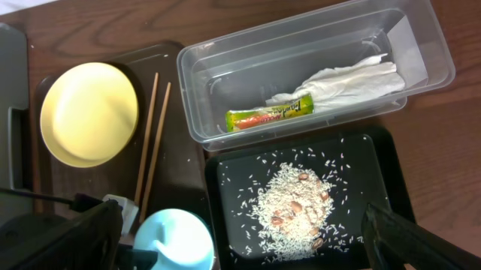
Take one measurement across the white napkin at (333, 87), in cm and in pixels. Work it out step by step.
Real span ≈ 19.2 cm
Edge pixels: (268, 105), (395, 71)
Span in the image = √((395 − 268)² + (105 − 71)²) = 131 px
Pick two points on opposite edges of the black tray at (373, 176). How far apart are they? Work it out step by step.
Real span ≈ 28.3 cm
Edge pixels: (213, 223), (405, 191)
Span in the image = √((405 − 213)² + (223 − 191)²) = 195 px
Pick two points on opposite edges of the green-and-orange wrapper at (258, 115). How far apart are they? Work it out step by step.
Real span ≈ 13.1 cm
Edge pixels: (226, 122), (312, 104)
Span in the image = √((312 − 226)² + (122 − 104)²) = 88 px
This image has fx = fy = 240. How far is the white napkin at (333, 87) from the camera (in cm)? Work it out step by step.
Distance from the camera = focal length × real span ÷ span in the image = 240 × 19.2 ÷ 131 = 35.2 cm
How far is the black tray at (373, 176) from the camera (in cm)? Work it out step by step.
Distance from the camera = focal length × real span ÷ span in the image = 240 × 28.3 ÷ 195 = 34.8 cm
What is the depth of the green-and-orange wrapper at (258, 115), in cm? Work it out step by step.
Distance from the camera = focal length × real span ÷ span in the image = 240 × 13.1 ÷ 88 = 35.7 cm
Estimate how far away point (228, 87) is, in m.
0.411
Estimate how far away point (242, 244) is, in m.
0.372
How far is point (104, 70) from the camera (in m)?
0.436
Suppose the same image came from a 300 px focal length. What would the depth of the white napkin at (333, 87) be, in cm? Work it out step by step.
Distance from the camera = focal length × real span ÷ span in the image = 300 × 19.2 ÷ 131 = 44.0 cm
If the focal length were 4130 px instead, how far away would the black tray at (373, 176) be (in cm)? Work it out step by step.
Distance from the camera = focal length × real span ÷ span in the image = 4130 × 28.3 ÷ 195 = 599.4 cm
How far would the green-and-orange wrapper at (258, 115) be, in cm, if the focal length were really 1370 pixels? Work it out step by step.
Distance from the camera = focal length × real span ÷ span in the image = 1370 × 13.1 ÷ 88 = 203.9 cm
